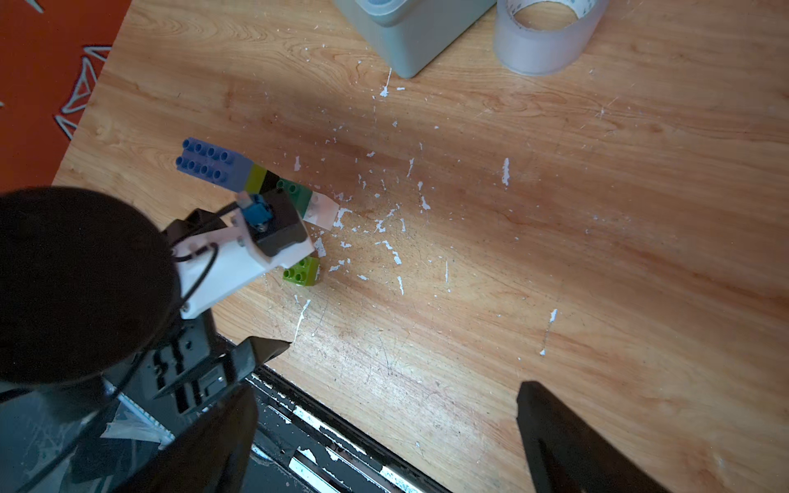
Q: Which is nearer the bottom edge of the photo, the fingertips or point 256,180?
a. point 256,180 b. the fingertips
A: b.
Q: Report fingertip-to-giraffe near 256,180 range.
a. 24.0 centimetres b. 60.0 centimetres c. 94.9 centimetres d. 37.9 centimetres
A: a.
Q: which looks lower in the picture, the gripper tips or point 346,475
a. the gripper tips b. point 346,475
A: b.
